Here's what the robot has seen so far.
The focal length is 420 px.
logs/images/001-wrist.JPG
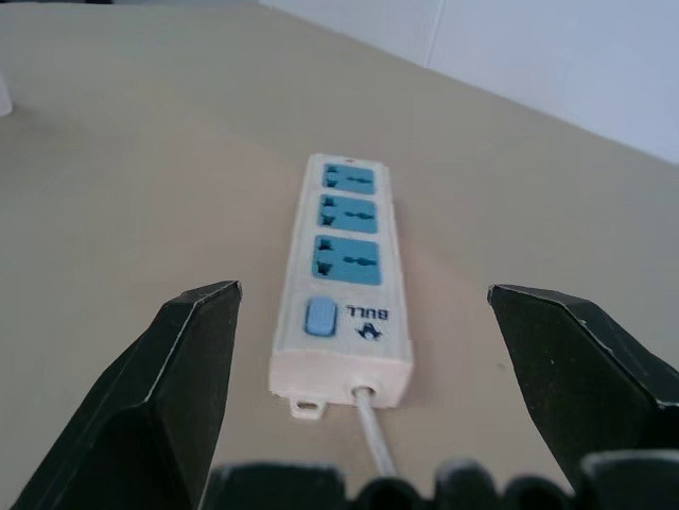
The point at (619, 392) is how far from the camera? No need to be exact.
roughly 6 cm
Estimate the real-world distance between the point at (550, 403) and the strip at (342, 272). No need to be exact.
roughly 13 cm
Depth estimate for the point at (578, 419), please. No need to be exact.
roughly 7 cm
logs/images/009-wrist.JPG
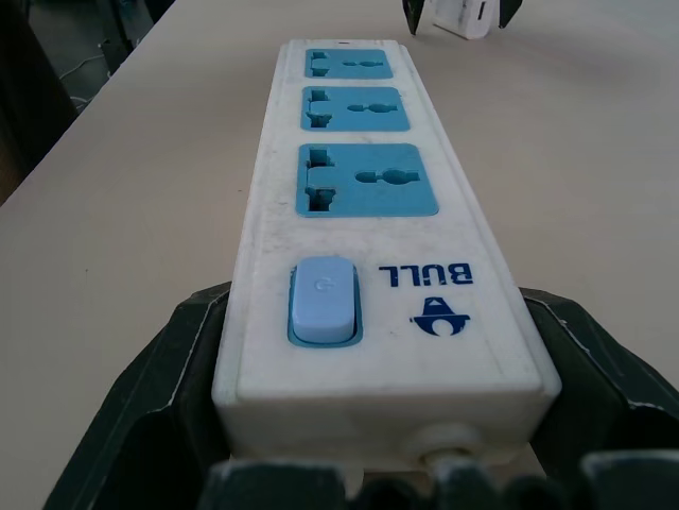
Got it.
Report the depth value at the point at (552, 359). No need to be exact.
roughly 7 cm
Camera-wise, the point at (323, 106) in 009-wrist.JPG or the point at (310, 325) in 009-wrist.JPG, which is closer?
the point at (310, 325) in 009-wrist.JPG
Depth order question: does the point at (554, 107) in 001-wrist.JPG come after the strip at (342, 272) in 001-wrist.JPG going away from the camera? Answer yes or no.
yes
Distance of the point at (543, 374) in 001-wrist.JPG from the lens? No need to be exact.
roughly 8 cm
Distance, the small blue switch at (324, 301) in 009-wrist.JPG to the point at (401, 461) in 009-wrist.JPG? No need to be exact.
roughly 3 cm
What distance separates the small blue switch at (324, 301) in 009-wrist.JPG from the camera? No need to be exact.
roughly 7 cm
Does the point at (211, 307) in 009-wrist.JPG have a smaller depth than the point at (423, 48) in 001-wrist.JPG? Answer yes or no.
yes
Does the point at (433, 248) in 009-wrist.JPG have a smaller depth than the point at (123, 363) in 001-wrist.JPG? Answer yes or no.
no
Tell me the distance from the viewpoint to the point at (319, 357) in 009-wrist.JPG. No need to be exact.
roughly 7 cm
